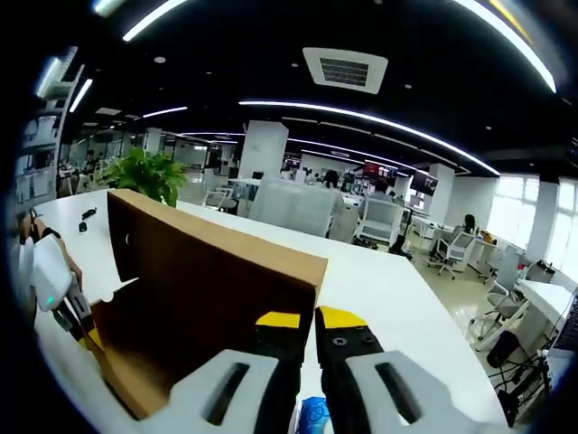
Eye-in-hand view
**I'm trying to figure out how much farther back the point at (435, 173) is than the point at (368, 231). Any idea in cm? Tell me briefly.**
Something like 229 cm.

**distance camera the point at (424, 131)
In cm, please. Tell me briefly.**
That's 304 cm.

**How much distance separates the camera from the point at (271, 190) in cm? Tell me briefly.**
Depth: 112 cm.

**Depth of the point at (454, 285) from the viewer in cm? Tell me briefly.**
I'd say 241 cm.

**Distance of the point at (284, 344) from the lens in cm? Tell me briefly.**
Close to 7 cm.

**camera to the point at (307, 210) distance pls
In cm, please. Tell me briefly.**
Estimated at 108 cm.

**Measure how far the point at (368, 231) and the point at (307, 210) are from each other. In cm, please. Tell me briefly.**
~169 cm

